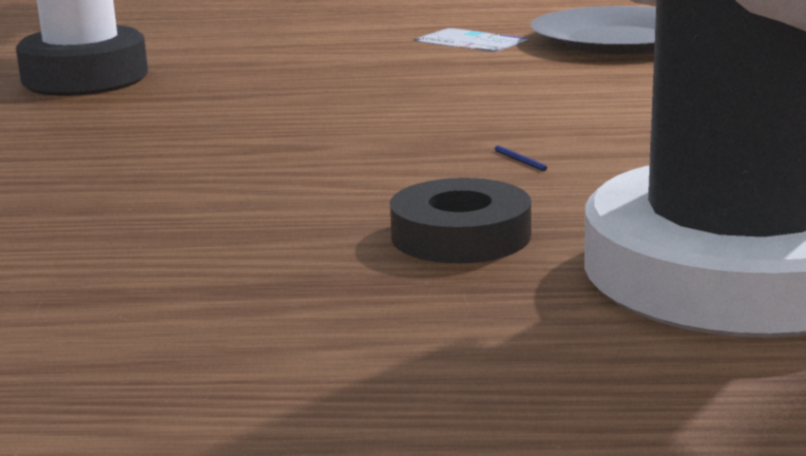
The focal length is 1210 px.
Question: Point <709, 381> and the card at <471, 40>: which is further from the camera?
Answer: card at <471, 40>

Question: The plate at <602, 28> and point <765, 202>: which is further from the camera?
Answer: plate at <602, 28>

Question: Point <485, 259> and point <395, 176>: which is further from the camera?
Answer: point <395, 176>

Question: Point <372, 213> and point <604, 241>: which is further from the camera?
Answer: point <372, 213>

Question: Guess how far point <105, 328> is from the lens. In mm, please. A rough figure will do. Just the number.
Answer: 533

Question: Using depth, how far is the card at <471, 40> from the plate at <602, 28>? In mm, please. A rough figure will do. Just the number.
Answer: 113

